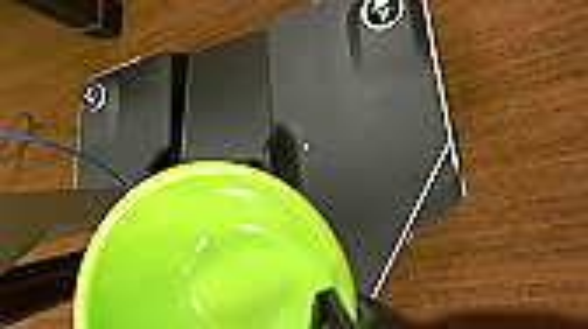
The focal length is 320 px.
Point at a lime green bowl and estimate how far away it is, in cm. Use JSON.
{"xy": [211, 253], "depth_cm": 16.7}
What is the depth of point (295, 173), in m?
0.438
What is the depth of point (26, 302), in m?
0.239
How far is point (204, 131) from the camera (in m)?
0.555
